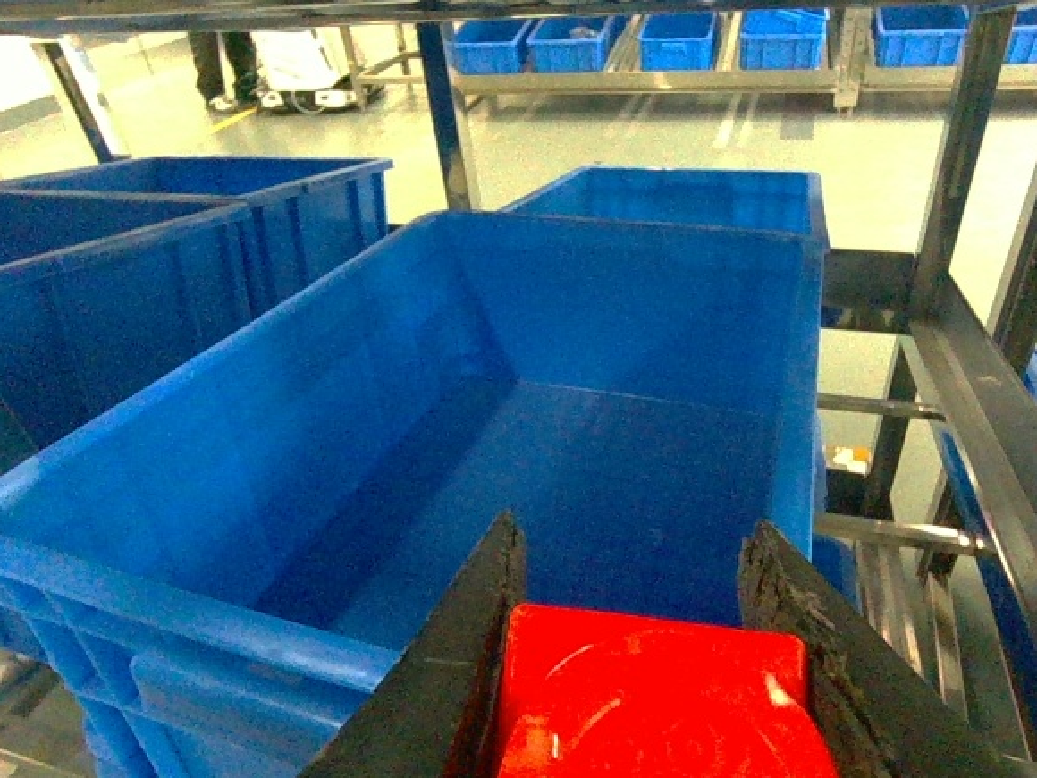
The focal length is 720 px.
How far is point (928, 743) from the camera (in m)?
0.07
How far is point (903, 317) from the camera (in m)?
0.96
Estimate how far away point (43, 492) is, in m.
0.29
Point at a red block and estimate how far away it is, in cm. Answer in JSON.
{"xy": [653, 707], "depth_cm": 6.5}
